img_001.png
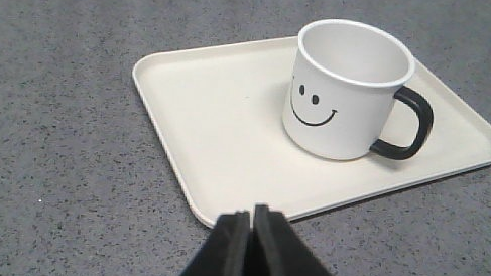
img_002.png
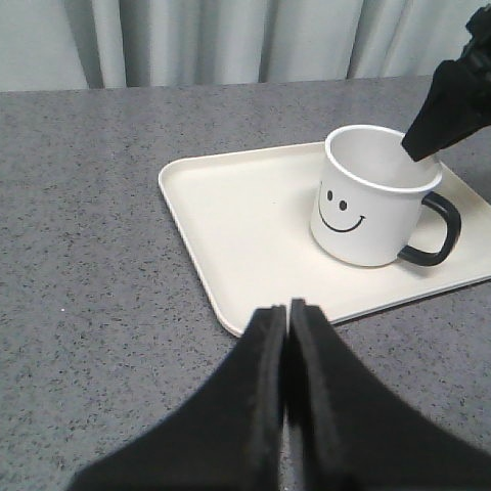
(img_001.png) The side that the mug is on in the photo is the right.
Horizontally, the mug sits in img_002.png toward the right.
